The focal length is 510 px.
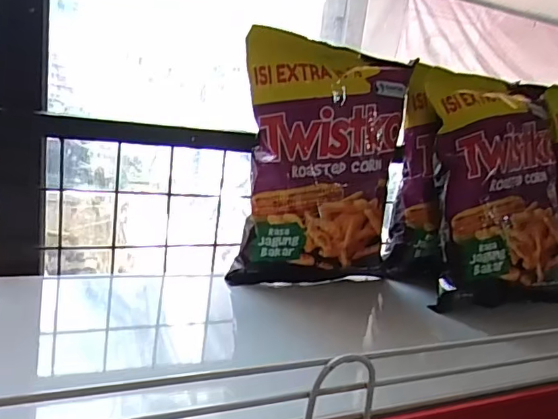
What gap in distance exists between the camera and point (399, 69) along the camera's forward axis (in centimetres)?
49.8

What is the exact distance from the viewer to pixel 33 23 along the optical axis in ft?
1.38

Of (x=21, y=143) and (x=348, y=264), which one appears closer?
(x=21, y=143)

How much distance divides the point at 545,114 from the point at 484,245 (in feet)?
0.61

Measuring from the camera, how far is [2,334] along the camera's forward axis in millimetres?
468

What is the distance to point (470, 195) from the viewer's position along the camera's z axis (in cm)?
47.0

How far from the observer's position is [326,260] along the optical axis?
1.630ft

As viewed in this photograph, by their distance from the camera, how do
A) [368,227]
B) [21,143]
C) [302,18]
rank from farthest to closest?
[302,18] → [368,227] → [21,143]

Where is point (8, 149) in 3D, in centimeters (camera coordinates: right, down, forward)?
(-23.0, -5.1, 43.2)

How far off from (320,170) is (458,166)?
130 mm

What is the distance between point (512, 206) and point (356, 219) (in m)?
0.15

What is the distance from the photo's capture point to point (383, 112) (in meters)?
0.48

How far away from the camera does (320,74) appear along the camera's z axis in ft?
1.51

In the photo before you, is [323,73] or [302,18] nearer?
[323,73]

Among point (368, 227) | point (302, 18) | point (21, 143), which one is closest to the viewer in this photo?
point (21, 143)

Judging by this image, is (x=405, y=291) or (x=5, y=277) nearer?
(x=5, y=277)

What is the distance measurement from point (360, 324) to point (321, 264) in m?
0.09

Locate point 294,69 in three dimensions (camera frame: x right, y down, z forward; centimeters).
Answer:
(1.4, -12.4, 45.4)

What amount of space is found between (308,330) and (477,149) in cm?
24.1

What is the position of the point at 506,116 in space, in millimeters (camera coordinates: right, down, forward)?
(219, -89, 491)

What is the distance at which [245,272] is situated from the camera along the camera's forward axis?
1.571ft

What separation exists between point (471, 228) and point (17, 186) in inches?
15.93

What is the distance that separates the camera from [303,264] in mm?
483
